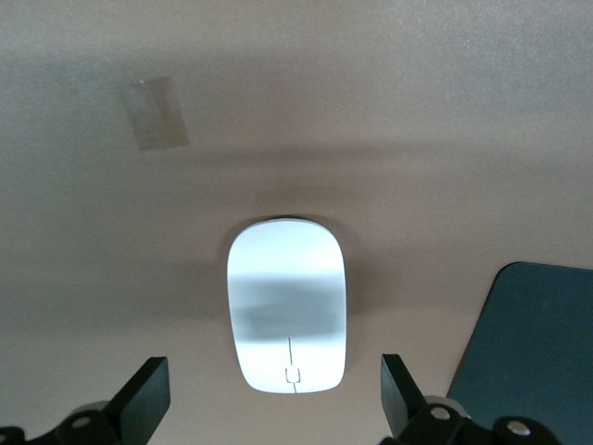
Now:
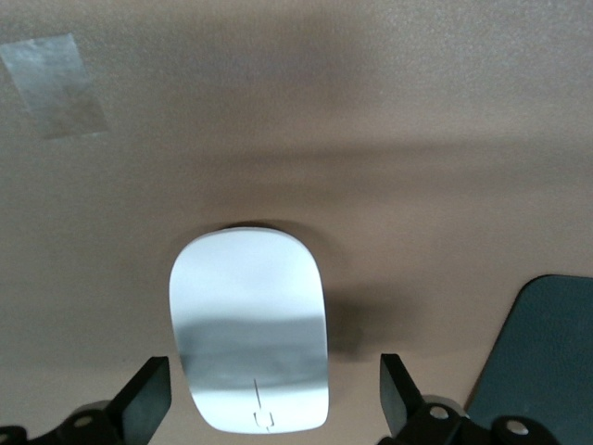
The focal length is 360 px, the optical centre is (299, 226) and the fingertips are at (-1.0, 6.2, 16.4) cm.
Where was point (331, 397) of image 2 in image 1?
[346, 360]
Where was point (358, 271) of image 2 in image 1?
[370, 254]
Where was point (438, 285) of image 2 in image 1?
[432, 268]
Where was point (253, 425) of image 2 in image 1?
[283, 382]
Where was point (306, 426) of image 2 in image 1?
[324, 387]
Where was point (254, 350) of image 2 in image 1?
[291, 312]
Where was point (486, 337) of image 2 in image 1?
[471, 313]
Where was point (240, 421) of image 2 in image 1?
[273, 375]
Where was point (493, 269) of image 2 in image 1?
[475, 256]
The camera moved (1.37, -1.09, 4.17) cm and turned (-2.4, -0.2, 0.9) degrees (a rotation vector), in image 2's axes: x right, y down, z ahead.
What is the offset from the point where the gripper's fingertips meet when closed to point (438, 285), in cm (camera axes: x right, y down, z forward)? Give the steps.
In image 1: (432, 268)
Lens distortion: small
Corrected for the turn = (432, 268) rotated by (2.4, 0.2, -0.9) degrees = (433, 251)
Shift in y = 251 - 285 = -34 px
Pixels from centre = 251 - 226 = 25 px
Depth = (focal length × move down - pixels from centre × move ahead) / shift = (360 × (-1.09) - 25 × 4.17) / (-34) = (-392.4 - 104.25) / (-34) = -496.65 / (-34) = 14.6 cm
Right of the camera = (x - centre x) × depth / focal length = (438 - 299) × 14.6 / 360 = 5.6 cm
Down from the camera = (y - centre y) × depth / focal length = (285 - 226) × 14.6 / 360 = 2.4 cm
Offset = (right, down, depth) - fingertips = (5.6, 2.4, 14.6) - (-1.0, 6.2, 16.4) = (6.6, -3.8, -1.8) cm
Would the fingertips close on that exact spot? no
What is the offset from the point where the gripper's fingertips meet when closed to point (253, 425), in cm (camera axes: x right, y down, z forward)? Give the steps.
In image 1: (283, 382)
Lens distortion: small
Corrected for the turn = (283, 382) rotated by (2.4, 0.2, -0.9) degrees = (287, 365)
Shift in y = 365 - 425 = -60 px
Pixels from centre = 365 - 226 = 139 px
Depth = (focal length × move down - pixels from centre × move ahead) / shift = (360 × (-1.09) - 139 × 4.17) / (-60) = (-392.4 - 579.63) / (-60) = -972.03 / (-60) = 16.2 cm
Right of the camera = (x - centre x) × depth / focal length = (253 - 299) × 16.2 / 360 = -2.1 cm
Down from the camera = (y - centre y) × depth / focal length = (425 - 226) × 16.2 / 360 = 9.0 cm
Offset = (right, down, depth) - fingertips = (-2.1, 9.0, 16.2) - (-1.0, 6.2, 16.4) = (-1.1, 2.8, -0.2) cm
Would the fingertips close on that exact spot? no
